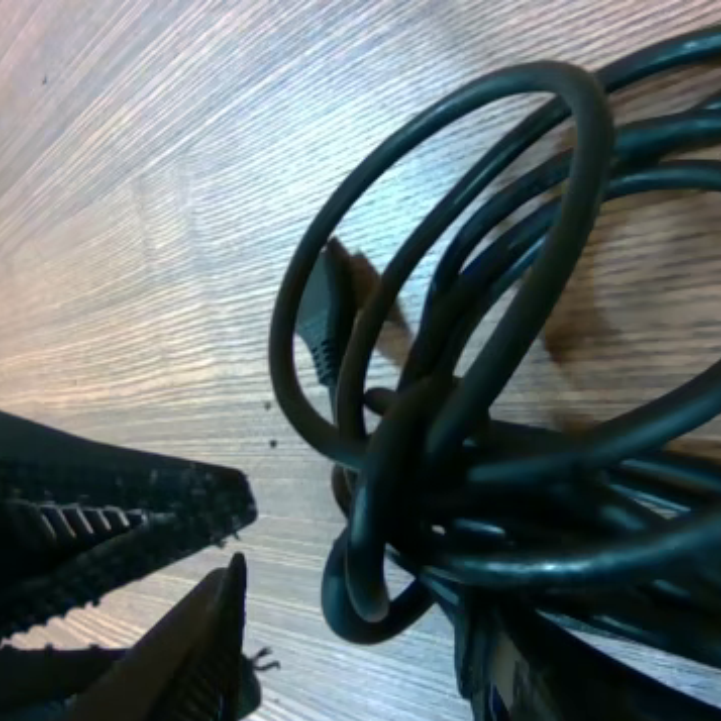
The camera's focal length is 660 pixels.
L/R offset to the black plug near 324,316 from the tips? left 1.2 centimetres
Suppose you drive the end effector forward by 25 centimetres. Would you still come up short of the black plug near 324,316? no
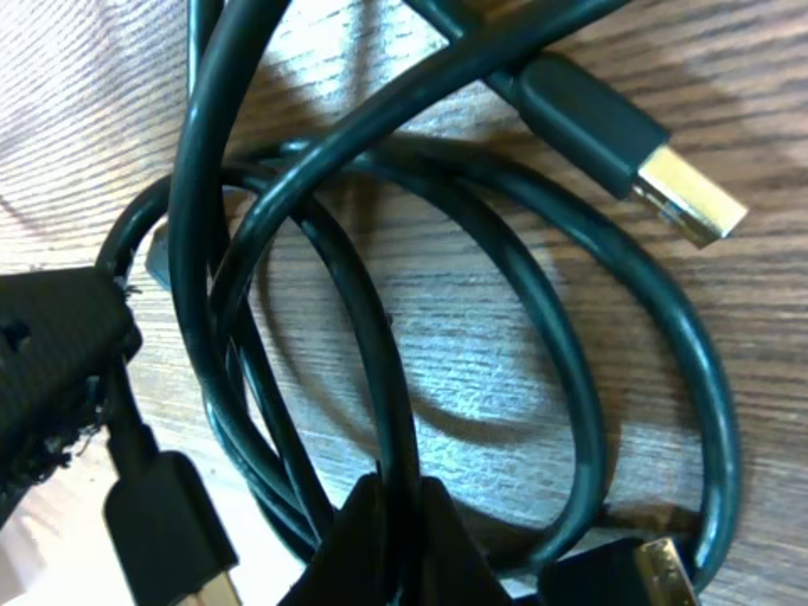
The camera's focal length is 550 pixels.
L/R offset to the gold-tipped plug near 680,192 from the tips? right 3.4 centimetres
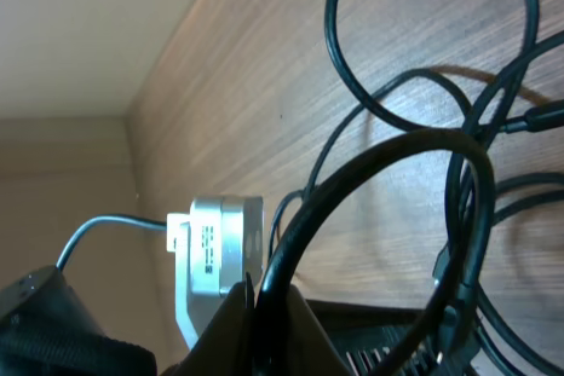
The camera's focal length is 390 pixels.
L/R offset to the small plug near 554,115 from the tips? right 14.6 centimetres
